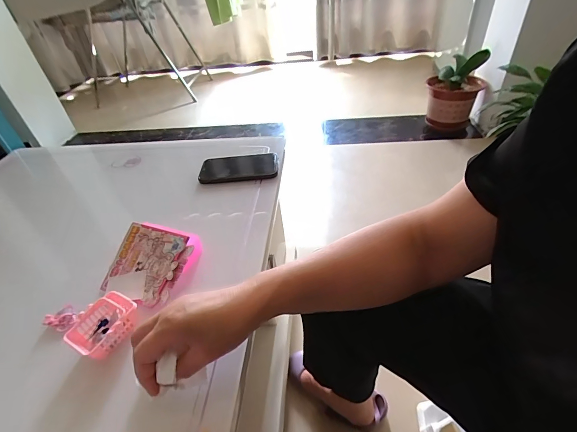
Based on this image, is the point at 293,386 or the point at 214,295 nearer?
the point at 214,295

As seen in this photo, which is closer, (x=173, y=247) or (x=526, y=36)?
(x=173, y=247)

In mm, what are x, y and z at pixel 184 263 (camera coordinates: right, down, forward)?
(-139, 63, 423)

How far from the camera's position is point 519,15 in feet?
4.152

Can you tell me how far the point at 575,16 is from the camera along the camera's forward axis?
1.290 meters

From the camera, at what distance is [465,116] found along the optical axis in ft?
5.226

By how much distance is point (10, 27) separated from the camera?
1742 mm

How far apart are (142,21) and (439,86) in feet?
6.725

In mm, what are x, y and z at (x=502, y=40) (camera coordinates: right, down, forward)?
(915, -752, 1360)

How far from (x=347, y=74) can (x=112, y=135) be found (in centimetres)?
183.8

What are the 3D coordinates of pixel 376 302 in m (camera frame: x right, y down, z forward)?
(0.096, 0.095, 0.348)

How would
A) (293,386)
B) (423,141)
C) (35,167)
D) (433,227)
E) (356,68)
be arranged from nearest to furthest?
(433,227), (293,386), (35,167), (423,141), (356,68)

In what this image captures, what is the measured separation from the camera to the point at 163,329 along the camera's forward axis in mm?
283

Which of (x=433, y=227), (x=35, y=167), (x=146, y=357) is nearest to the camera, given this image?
(x=146, y=357)

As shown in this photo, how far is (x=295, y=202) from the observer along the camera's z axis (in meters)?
1.592

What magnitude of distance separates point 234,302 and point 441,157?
5.249 ft

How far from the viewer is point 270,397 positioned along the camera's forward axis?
2.117 ft

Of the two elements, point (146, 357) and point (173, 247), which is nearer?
point (146, 357)

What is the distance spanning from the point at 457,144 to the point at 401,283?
1546mm

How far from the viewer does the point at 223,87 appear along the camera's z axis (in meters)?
2.600

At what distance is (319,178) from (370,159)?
0.260 metres

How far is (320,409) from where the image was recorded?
0.699m

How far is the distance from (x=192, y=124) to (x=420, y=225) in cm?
232.2
